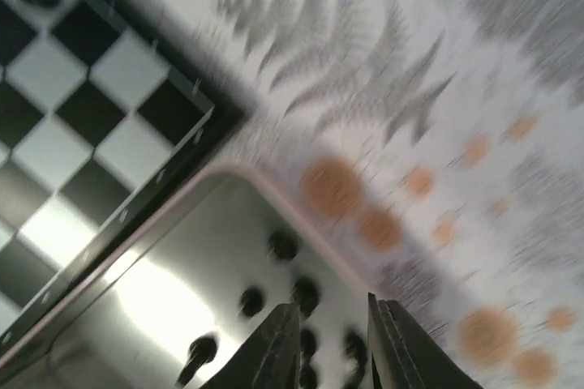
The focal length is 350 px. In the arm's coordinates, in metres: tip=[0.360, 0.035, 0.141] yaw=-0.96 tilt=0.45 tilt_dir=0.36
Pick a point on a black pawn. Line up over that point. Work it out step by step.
Black pawn: at (251, 301)
Spot straight below the gripper: (319, 250)
Error right in the image ≈ -0.041 m
Error up in the image ≈ -0.030 m
Image right, in the arm's axes = (cos(yaw), sin(yaw)) = (cos(-0.96), sin(-0.96)) = (0.574, -0.819)
Image up, in the arm's axes = (-sin(yaw), cos(yaw)) = (0.819, 0.574)
Move = error right * image right + error up * image up = -0.041 * (0.574, -0.819) + (-0.030) * (0.819, 0.574) = (-0.048, 0.016) m
Target = tip + move = (0.360, 0.035) + (-0.048, 0.016) = (0.312, 0.051) m
Length of the move = sqrt((-0.048)^2 + 0.016^2) = 0.051 m
Lined up before the move (within 0.02 m)? 0.051 >= 0.02, so no
